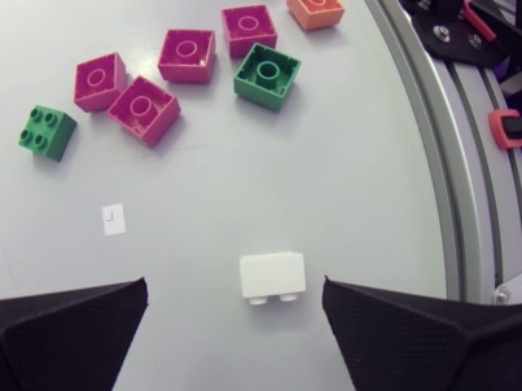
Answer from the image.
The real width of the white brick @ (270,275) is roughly 2.1 cm.
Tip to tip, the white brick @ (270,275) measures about 3.1 cm.
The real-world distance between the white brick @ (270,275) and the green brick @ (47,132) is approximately 16.6 cm.
